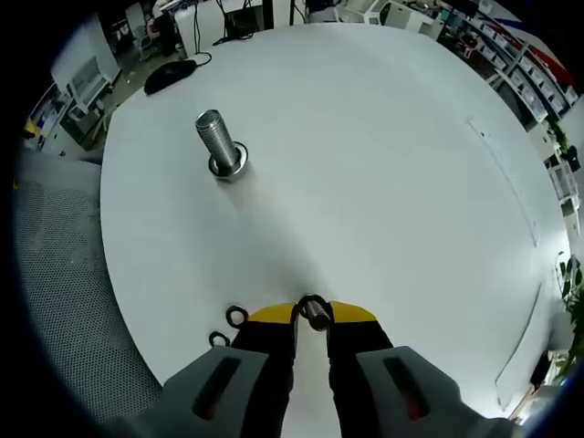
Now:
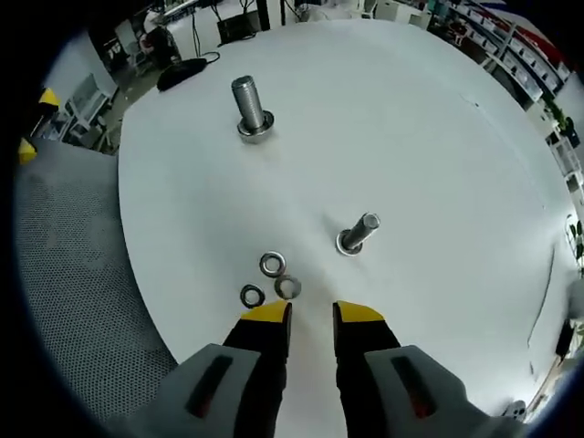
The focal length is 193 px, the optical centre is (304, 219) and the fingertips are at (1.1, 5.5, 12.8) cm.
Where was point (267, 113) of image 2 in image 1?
[241, 146]
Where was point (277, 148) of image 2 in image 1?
[254, 186]
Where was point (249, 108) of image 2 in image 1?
[219, 146]
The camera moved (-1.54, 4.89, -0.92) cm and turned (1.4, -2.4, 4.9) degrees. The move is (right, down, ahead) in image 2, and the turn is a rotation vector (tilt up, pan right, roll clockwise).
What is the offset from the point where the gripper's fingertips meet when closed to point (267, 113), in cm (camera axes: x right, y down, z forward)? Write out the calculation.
Match in image 1: (241, 146)
Lens distortion: too large to triangulate
Depth by eye ≈ 16.6 cm
Right of the camera ≈ -3.6 cm
Down from the camera ≈ -10.3 cm
Offset = (right, down, depth) - fingertips = (-3.6, -10.3, 16.6) - (1.1, 5.5, 12.8) = (-4.7, -15.8, 3.8) cm
Between the fingers? no
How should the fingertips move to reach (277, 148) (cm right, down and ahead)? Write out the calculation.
Match in image 1: (254, 186)
Lens distortion: too large to triangulate
Depth by eye ≈ 17.3 cm
Right of the camera ≈ -2.6 cm
Down from the camera ≈ -6.7 cm
Offset = (right, down, depth) - fingertips = (-2.6, -6.7, 17.3) - (1.1, 5.5, 12.8) = (-3.7, -12.2, 4.5) cm
Between the fingers? no
